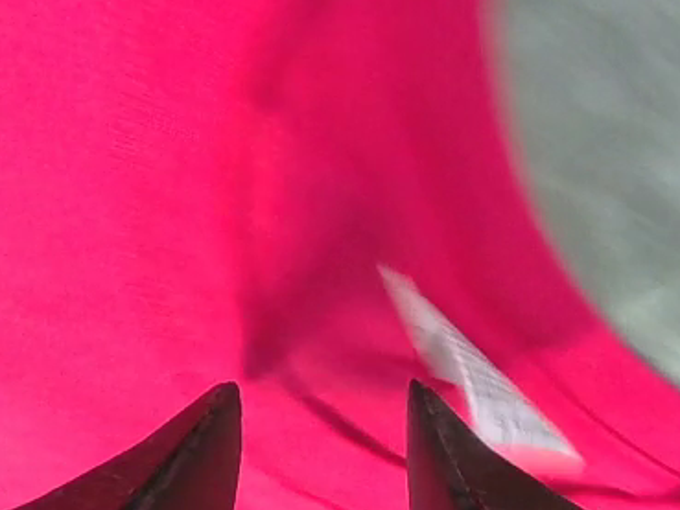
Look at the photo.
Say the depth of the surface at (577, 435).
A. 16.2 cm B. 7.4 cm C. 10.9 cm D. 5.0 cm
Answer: A
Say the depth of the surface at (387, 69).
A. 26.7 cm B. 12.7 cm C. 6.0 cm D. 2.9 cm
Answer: B
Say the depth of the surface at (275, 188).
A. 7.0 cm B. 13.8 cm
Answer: B
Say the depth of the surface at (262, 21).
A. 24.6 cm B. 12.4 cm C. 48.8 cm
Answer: B
